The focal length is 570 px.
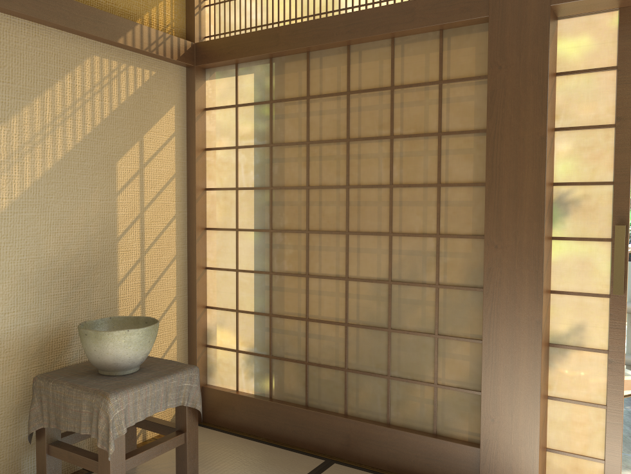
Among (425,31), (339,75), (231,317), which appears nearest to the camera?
(425,31)

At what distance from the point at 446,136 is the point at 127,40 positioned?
1.76 metres

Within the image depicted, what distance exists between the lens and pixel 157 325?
105 inches

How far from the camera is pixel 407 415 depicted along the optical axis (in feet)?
9.68

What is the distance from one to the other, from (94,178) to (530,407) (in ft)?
7.93

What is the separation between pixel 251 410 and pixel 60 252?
143 cm

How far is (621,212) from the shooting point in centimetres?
249

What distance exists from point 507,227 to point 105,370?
1922 millimetres

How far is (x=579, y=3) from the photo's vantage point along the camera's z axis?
7.89ft

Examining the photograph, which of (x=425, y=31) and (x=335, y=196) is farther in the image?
(x=335, y=196)

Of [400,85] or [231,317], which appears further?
[231,317]

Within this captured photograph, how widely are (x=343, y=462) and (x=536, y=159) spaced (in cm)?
184

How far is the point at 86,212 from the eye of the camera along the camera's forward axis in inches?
116

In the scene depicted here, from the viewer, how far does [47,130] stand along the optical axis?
276cm

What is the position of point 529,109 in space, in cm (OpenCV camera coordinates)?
(93, -56, 249)

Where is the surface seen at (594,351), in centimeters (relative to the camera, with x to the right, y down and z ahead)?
(126, 52, 257)

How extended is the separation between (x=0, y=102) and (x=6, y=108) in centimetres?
3

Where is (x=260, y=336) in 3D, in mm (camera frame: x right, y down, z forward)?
(-329, 598, 3429)

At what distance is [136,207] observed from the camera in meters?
3.24

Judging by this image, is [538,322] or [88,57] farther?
[88,57]

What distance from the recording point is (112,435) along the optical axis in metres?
2.30

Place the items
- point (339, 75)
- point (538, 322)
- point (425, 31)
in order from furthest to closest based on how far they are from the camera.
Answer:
point (339, 75) > point (425, 31) > point (538, 322)

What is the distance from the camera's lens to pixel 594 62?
2.53 metres
